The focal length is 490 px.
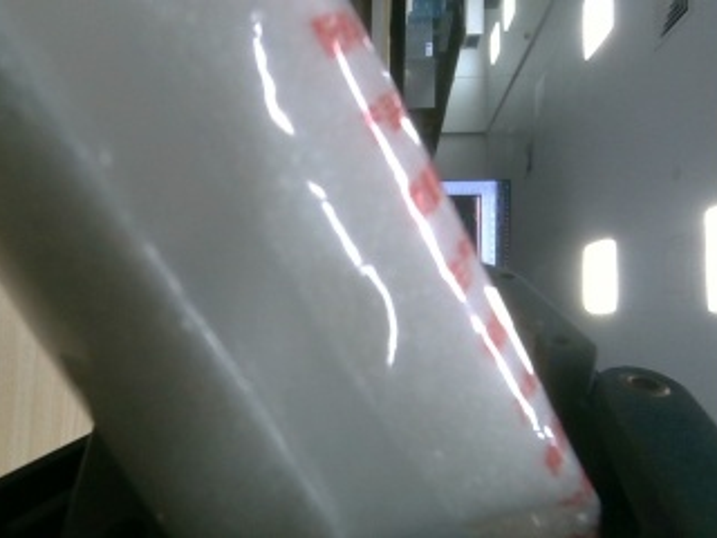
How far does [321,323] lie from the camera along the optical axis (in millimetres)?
55

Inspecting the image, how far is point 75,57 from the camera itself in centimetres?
4.5

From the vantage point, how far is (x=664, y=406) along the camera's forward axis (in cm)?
7.3

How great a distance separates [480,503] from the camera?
0.199 feet

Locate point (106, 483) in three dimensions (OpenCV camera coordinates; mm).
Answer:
(-32, 27, 60)

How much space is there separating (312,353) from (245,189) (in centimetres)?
1.9

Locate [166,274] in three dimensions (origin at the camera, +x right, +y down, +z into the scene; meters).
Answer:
(-0.020, 0.001, 0.049)

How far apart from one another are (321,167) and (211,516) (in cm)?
4.2

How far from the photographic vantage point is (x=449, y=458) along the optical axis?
0.195ft

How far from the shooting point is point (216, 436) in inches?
2.10

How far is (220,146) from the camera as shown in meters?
0.05

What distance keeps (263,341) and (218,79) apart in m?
0.03

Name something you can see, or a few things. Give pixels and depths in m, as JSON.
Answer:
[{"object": "bag", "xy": [294, 279], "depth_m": 0.053}]

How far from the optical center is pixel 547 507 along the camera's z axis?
0.06 m
